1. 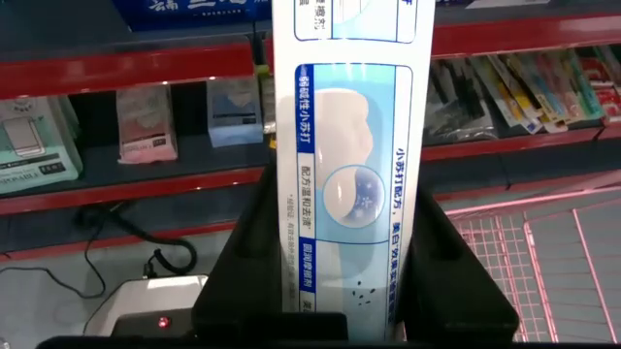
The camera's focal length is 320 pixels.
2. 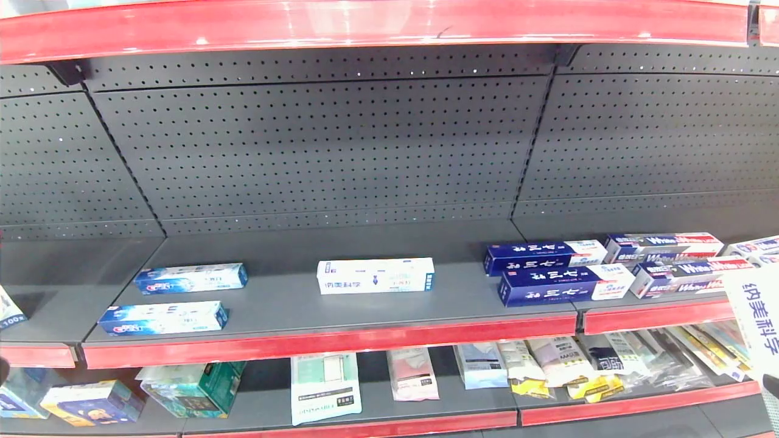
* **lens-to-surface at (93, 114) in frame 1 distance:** 73.9 cm
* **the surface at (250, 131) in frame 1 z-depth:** 72.3 cm
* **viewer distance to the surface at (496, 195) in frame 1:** 124.6 cm
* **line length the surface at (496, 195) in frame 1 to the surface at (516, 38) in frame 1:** 102.8 cm
